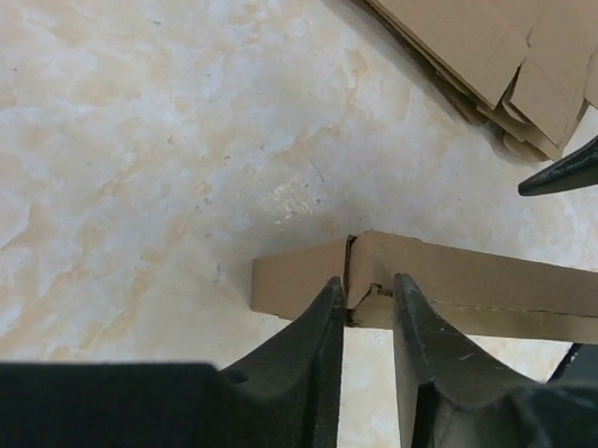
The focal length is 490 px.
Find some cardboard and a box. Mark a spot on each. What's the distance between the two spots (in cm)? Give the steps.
Cardboard: pixel (503, 296), depth ≈ 17.3 cm
Box: pixel (516, 20), depth ≈ 36.3 cm
Gap in the image plane ≈ 18.8 cm
Depth gap = 36.3 - 17.3 = 19.0 cm
Straight-line distance = √(gap in the image plane² + depth gap²) = √(18.8² + 19.0²) = 26.7 cm
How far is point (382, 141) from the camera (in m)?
0.33
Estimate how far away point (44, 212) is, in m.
0.24
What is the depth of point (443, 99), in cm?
36.0
